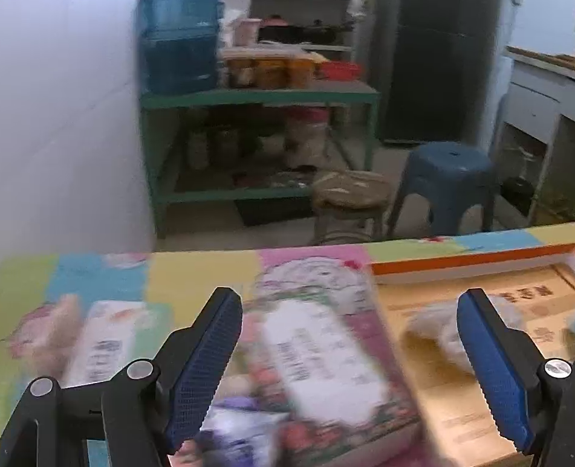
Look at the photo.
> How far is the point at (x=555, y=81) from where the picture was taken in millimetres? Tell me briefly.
Around 977 millimeters.
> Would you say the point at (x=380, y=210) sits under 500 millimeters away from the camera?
no
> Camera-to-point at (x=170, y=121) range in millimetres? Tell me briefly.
About 1652 millimeters from the camera.
